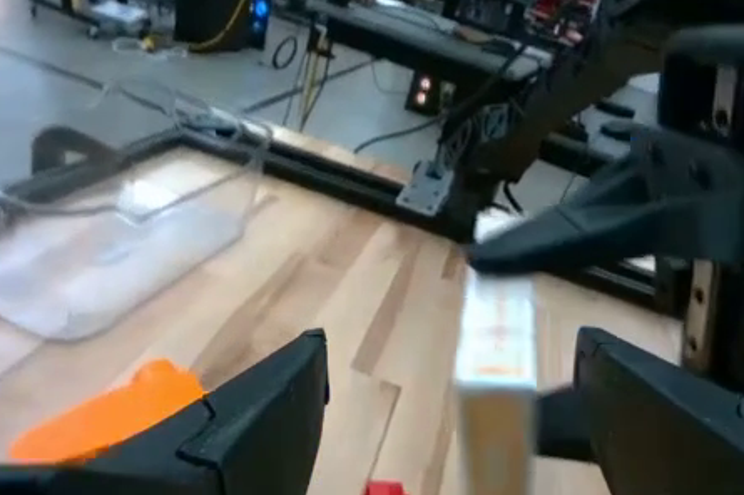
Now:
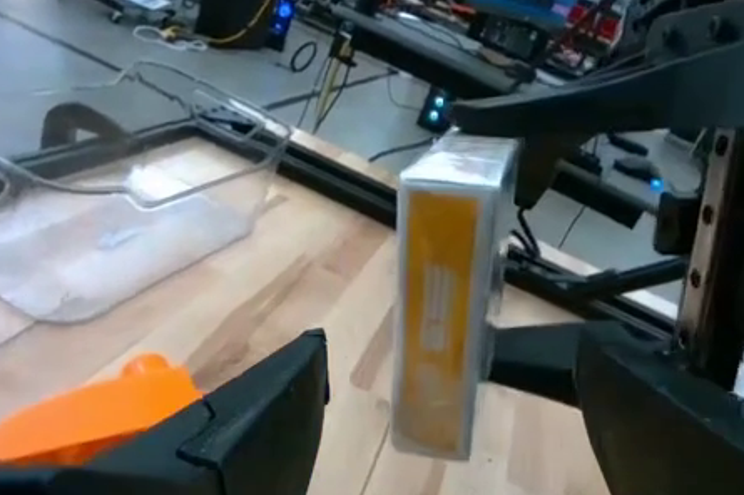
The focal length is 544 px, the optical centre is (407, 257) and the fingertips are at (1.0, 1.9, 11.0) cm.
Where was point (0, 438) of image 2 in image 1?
[24, 452]
